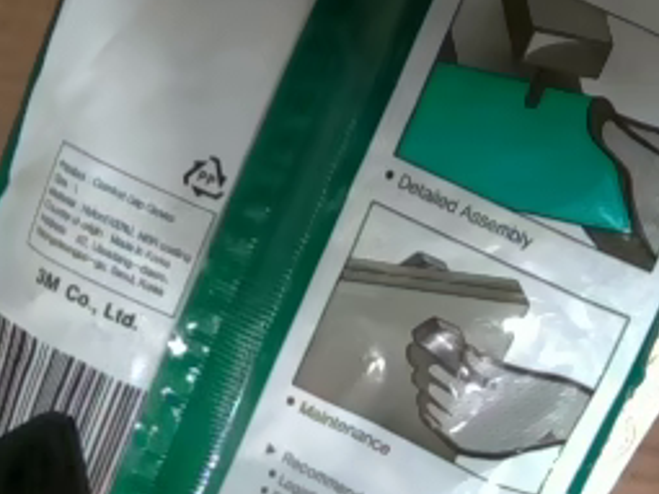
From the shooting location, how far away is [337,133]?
15.2 cm

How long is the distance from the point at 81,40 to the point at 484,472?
112 millimetres

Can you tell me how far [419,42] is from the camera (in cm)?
14.5

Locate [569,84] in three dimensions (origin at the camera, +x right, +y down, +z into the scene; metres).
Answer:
(0.042, -0.028, 0.140)

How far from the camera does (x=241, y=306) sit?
162 mm

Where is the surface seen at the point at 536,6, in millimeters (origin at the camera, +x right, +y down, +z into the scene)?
(36, -41, 139)

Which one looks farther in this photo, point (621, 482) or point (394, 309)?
point (621, 482)

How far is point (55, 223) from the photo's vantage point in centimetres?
17.0

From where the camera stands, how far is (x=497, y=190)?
0.146 metres

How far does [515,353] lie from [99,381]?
8.0 cm

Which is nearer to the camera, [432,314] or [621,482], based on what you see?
[432,314]

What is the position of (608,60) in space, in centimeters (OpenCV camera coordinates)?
(4.8, -3.2, 13.9)

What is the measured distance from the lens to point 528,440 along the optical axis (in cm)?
15.4

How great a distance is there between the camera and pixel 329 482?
0.164 metres

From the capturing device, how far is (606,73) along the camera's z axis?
0.139 metres

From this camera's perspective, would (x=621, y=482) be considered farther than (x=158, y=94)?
Yes

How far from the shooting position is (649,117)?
0.140 m

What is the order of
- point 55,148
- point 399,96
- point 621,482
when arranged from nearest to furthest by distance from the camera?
point 399,96 → point 55,148 → point 621,482

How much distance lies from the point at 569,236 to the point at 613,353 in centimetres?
2.3

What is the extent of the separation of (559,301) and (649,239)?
1.9 cm

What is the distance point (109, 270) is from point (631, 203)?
98 millimetres

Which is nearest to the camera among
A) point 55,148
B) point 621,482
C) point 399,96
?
point 399,96
